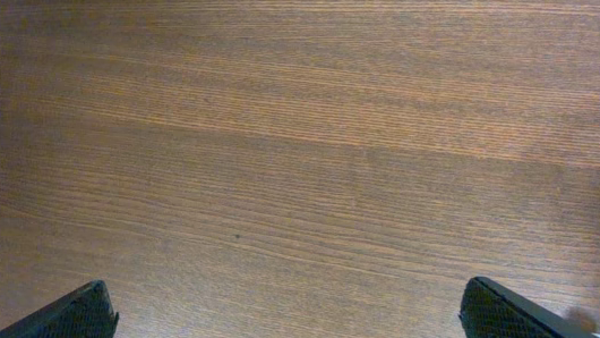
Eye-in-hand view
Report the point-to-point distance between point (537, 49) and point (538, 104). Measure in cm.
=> 4.7 centimeters
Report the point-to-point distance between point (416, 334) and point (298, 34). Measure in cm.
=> 27.6 centimeters
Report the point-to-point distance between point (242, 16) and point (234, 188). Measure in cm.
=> 16.4 centimeters
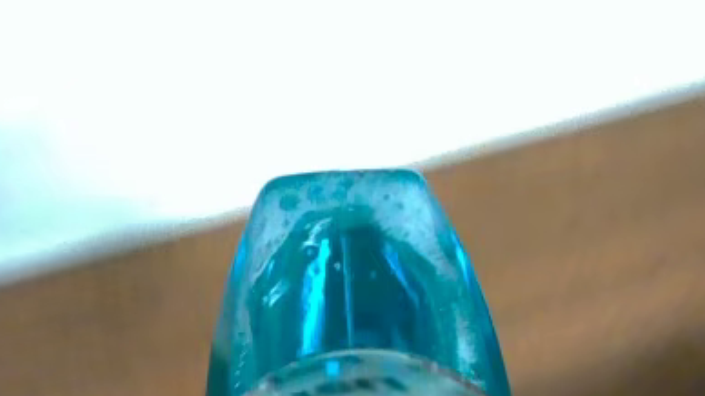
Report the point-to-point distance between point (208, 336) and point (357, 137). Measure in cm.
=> 14.1 centimeters
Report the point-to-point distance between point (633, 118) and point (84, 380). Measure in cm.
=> 37.1 centimeters
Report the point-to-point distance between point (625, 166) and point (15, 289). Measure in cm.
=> 37.8 centimeters
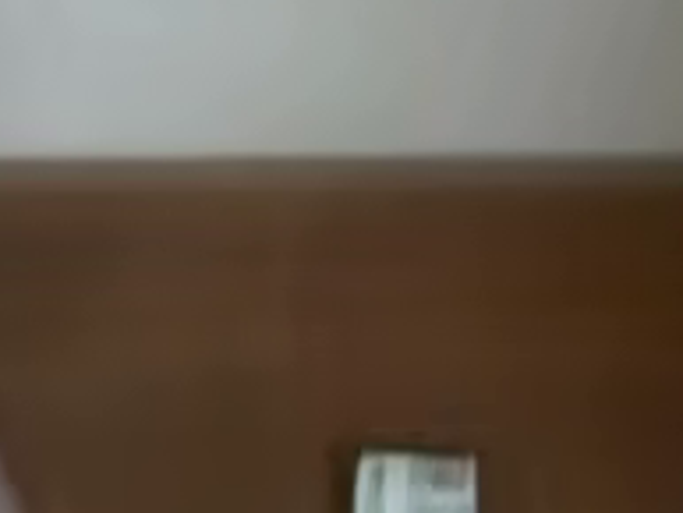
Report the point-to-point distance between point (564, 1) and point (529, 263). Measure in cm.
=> 13.6 centimeters
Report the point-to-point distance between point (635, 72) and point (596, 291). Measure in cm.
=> 12.0 centimeters
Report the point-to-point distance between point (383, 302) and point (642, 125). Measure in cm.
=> 18.5 centimeters
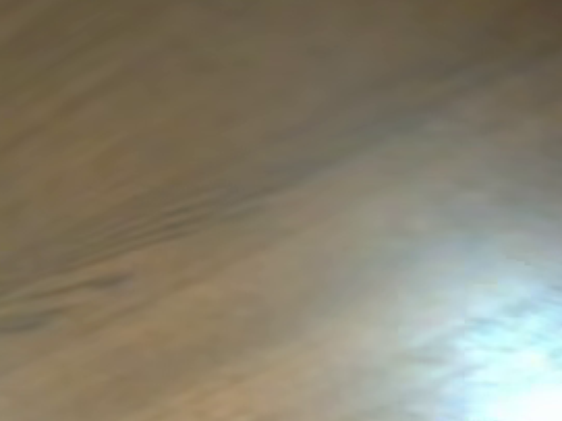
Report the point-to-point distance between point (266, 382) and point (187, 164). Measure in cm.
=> 12.1 centimeters
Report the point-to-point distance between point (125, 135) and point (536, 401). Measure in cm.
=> 24.6 centimeters
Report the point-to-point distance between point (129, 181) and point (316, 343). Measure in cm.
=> 12.6 centimeters
